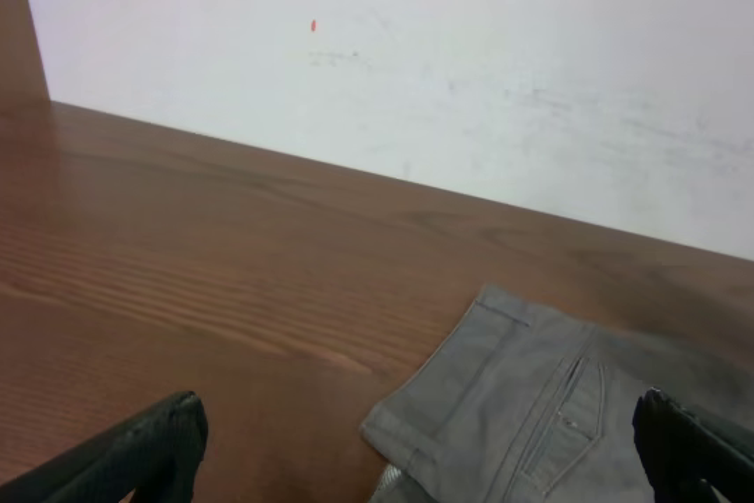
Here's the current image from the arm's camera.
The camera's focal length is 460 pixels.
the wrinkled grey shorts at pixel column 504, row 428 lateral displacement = Right: 56 millimetres.
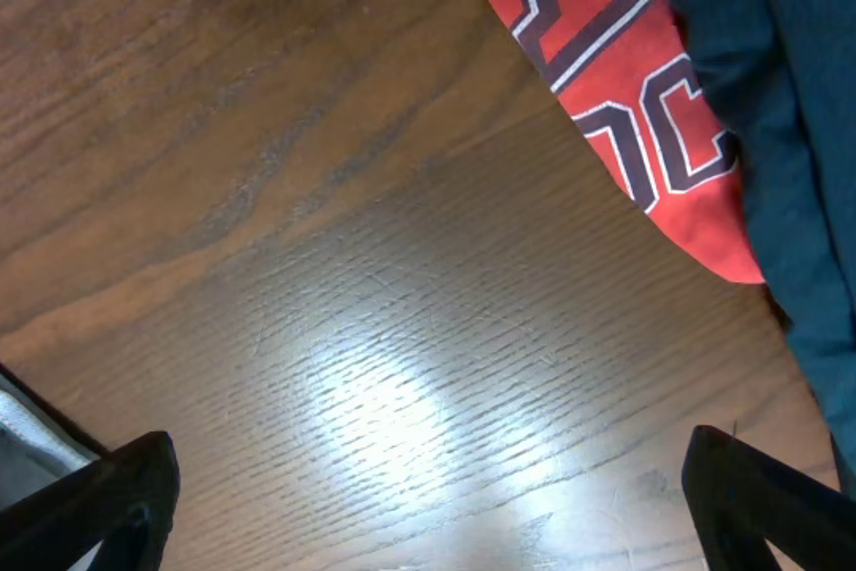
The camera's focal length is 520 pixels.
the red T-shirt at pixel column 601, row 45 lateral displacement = Right: 60 millimetres.
